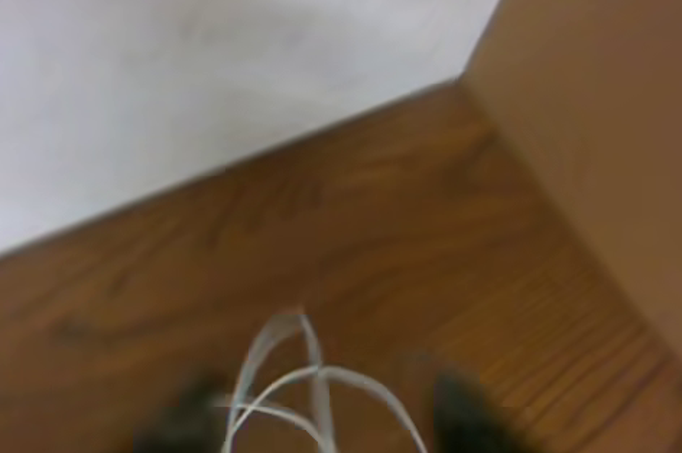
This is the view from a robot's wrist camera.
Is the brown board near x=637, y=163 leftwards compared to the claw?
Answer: No
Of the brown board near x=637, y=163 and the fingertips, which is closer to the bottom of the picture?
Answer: The fingertips
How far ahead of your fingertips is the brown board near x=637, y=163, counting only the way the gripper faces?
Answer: 9.7 inches
